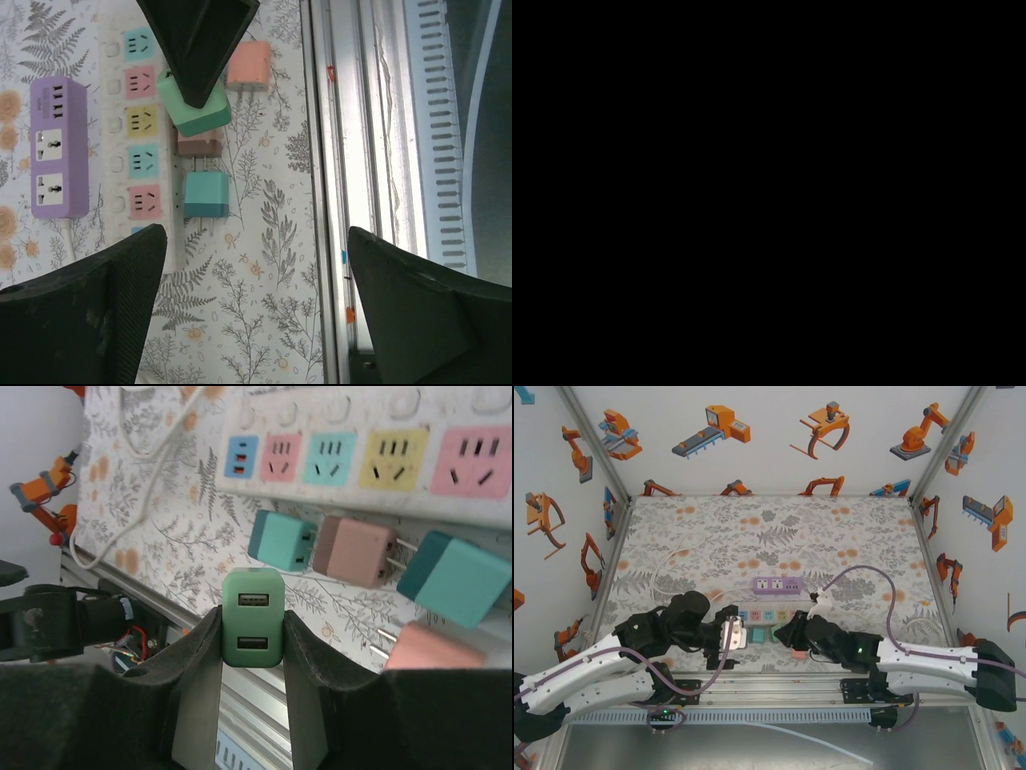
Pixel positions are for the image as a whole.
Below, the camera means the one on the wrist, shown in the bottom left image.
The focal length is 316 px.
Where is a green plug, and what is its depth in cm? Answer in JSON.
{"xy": [253, 618], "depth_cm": 12.8}
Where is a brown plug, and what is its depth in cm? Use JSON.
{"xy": [356, 550], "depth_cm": 20.1}
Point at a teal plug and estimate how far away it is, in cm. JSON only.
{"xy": [280, 540], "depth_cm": 24.2}
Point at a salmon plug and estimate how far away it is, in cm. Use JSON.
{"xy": [432, 646], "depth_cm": 17.4}
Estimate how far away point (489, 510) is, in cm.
15.1
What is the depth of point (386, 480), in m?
0.183
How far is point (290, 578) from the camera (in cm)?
26.8
